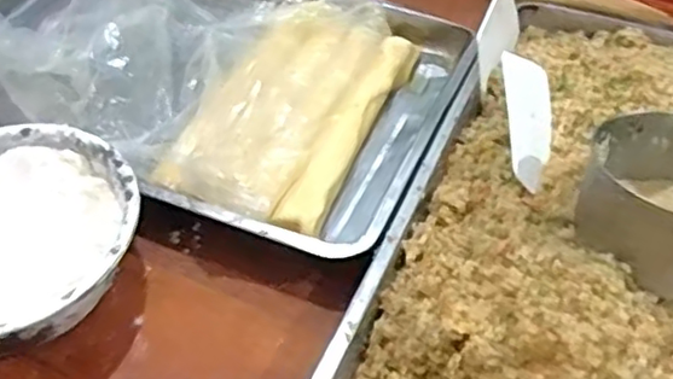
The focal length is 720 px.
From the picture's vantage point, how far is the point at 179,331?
599 millimetres

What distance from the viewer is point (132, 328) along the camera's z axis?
598 mm

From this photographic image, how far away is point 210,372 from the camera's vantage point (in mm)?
573

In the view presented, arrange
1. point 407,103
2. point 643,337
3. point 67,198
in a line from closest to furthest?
point 643,337, point 67,198, point 407,103

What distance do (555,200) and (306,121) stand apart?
23.9 cm

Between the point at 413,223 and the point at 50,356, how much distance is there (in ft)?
1.035

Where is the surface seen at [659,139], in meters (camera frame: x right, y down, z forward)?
(0.258, -0.043, 0.617)

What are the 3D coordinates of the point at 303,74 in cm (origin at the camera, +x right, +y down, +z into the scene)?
(-3.7, -12.6, 78.2)

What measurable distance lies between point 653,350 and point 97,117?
1.804ft

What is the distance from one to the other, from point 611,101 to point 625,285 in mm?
230

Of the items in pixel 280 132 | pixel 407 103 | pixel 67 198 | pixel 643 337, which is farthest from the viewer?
pixel 407 103

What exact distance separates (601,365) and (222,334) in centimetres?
27.7

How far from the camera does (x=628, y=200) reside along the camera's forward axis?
0.535 metres

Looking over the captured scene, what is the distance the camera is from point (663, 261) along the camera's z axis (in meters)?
0.544

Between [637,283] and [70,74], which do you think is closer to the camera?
[637,283]

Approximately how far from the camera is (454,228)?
2.046 ft

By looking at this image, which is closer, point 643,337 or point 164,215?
point 643,337

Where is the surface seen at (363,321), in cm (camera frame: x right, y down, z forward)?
(1.8, 9.8, 56.1)

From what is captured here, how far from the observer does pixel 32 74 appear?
2.669ft

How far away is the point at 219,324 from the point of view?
60.2cm

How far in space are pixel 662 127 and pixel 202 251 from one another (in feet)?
1.317

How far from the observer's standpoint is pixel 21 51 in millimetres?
793
